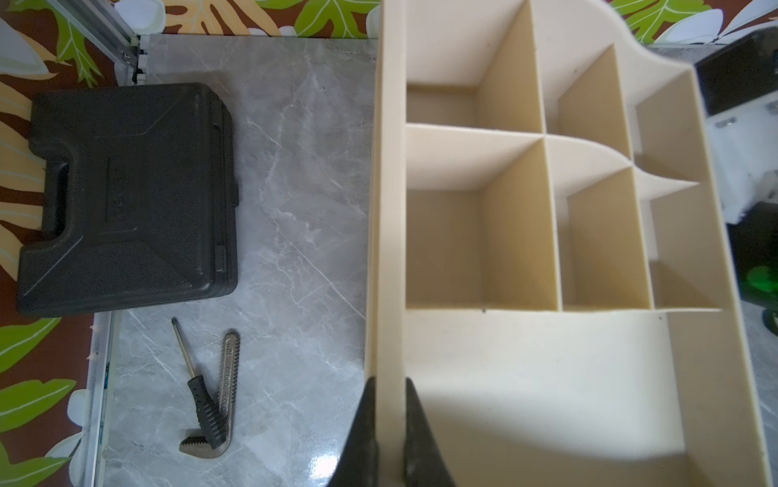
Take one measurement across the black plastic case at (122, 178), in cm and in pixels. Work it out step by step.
Physical size: about 22.8 cm
Edge pixels: (116, 87), (131, 306)
Size in pixels = sqrt((131 - 116)^2 + (306 - 87)^2) = 220 px
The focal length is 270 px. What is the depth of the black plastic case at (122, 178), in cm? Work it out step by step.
Distance = focal length * physical size / size in pixels = 270 * 22.8 / 220 = 28.0 cm
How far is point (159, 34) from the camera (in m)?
0.388
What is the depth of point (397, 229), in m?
0.083
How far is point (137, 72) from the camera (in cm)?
39.6
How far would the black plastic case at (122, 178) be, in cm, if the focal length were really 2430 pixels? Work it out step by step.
Distance = focal length * physical size / size in pixels = 2430 * 22.8 / 220 = 251.8 cm
